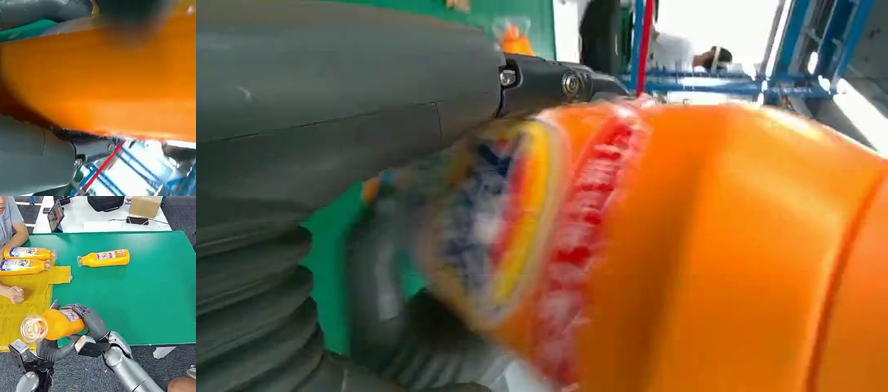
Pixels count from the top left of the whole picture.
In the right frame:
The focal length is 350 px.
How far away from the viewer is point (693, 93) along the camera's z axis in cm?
219.1

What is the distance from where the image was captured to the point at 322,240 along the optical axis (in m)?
0.288

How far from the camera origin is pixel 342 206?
30.3 cm

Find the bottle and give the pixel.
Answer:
(728, 245)
